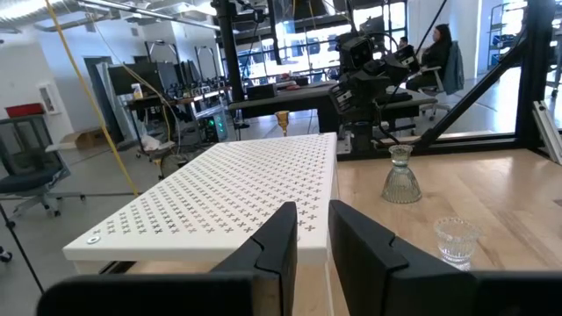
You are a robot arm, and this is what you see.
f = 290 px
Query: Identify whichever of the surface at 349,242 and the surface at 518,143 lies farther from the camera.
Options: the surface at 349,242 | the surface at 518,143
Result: the surface at 518,143
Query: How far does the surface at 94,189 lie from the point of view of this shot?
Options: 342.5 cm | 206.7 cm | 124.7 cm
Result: 342.5 cm
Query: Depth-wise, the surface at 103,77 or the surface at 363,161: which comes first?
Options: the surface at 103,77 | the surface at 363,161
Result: the surface at 363,161
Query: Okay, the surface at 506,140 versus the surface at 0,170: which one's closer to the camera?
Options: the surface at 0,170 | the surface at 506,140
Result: the surface at 506,140
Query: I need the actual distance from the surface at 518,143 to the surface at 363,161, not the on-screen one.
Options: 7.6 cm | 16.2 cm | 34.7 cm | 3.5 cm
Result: 34.7 cm
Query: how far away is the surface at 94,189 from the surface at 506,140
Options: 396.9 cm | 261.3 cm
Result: 396.9 cm
